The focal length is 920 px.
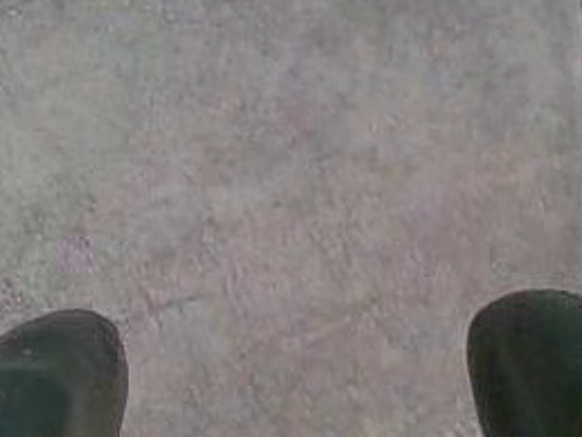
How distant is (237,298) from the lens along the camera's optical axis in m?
0.23

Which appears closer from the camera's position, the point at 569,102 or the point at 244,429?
the point at 244,429

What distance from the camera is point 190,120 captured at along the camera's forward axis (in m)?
0.23

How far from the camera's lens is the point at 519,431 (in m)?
0.09

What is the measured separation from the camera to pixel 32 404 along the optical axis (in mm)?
72

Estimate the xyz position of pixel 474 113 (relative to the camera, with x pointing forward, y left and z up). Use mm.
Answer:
(251, -49, 28)

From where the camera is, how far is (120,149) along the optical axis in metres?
0.23

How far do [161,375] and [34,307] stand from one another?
0.115 ft

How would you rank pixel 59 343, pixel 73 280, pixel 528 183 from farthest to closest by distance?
pixel 528 183 > pixel 73 280 > pixel 59 343

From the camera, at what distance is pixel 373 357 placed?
0.23 metres

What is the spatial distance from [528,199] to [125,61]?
113mm

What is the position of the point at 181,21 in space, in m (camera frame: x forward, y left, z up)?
(0.240, 0.029, 0.052)

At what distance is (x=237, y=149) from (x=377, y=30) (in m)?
0.05

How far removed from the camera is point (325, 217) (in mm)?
234

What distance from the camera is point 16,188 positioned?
22.3 centimetres

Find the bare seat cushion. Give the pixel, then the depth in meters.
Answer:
[195, 70], 0.236 meters

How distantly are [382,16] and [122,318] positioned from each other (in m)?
0.11

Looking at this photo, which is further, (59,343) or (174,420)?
(174,420)
